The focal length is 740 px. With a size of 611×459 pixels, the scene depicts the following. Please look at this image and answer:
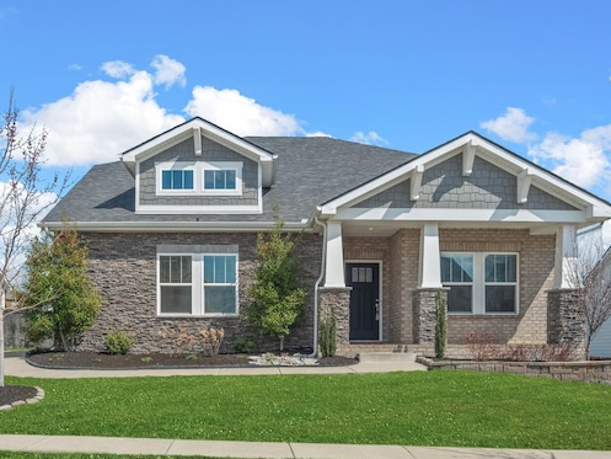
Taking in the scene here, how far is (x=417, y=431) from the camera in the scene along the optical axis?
10082 millimetres

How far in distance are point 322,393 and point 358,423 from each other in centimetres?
226

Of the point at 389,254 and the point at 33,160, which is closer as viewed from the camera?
the point at 33,160

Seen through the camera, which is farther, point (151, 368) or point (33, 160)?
point (151, 368)

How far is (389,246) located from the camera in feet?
69.3

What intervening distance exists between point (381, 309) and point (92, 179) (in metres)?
9.99

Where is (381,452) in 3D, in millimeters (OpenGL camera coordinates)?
(913, -2666, -8889)

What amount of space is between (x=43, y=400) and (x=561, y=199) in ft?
42.8

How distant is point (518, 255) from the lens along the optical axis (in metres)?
20.0

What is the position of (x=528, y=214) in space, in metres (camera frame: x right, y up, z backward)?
(5.55, 0.37, -18.49)

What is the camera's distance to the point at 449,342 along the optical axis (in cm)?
1968

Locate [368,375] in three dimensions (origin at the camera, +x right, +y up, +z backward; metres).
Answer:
(1.23, -2.88, -14.57)

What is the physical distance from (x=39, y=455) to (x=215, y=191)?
42.2ft

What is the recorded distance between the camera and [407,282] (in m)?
19.1

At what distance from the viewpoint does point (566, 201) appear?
18.6 meters

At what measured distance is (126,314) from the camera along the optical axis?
65.1 feet

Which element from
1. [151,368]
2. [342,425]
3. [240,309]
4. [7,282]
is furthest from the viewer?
[240,309]

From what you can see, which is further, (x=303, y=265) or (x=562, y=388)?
(x=303, y=265)

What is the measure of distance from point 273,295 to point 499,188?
20.6 ft

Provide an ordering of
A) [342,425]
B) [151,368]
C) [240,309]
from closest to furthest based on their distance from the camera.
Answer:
[342,425], [151,368], [240,309]

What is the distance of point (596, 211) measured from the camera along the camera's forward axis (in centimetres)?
1822

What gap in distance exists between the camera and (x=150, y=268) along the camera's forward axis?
1995 centimetres

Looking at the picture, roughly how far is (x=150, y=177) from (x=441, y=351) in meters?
9.21
